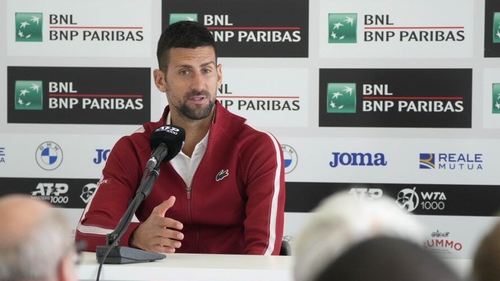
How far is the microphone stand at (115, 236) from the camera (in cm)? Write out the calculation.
Edges: (146, 169), (146, 262)
Real size across the view ≈ 19.6 cm
Size in pixels = 262 − 169 = 93 px
Focal length ≈ 2040 px
Depth = focal length × real size / size in pixels = 2040 × 19.6 / 93 = 429.9 cm
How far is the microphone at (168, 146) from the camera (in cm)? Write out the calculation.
Edges: (157, 127), (157, 168)
Real size across the view ≈ 8.7 cm
Size in pixels = 168 − 127 = 41 px
Depth = focal length × real size / size in pixels = 2040 × 8.7 / 41 = 432.9 cm
